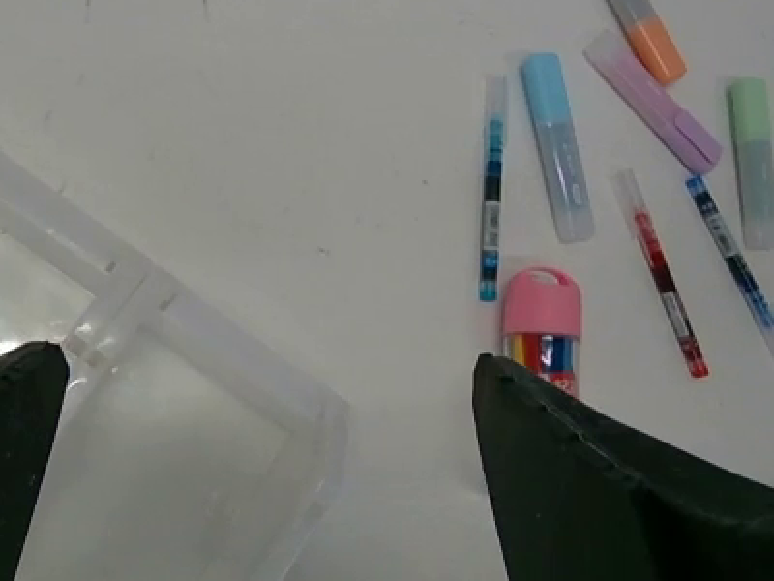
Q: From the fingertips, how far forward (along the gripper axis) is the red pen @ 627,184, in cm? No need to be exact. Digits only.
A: 28
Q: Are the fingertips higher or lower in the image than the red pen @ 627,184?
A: lower
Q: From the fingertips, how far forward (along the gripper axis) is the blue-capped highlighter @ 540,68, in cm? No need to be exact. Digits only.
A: 32
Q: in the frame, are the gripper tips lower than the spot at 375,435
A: no
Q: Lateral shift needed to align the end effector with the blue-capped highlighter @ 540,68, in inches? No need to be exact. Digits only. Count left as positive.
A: -6
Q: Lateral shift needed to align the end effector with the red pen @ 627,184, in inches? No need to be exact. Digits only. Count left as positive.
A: -9
